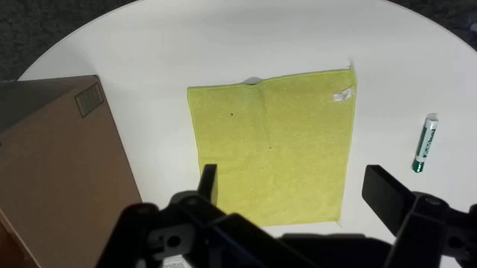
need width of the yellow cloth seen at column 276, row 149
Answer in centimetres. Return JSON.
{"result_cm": 31.1}
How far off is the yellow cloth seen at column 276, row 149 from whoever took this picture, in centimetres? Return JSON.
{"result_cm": 55.8}
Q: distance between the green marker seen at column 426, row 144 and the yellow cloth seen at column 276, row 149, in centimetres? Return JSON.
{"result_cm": 29.3}
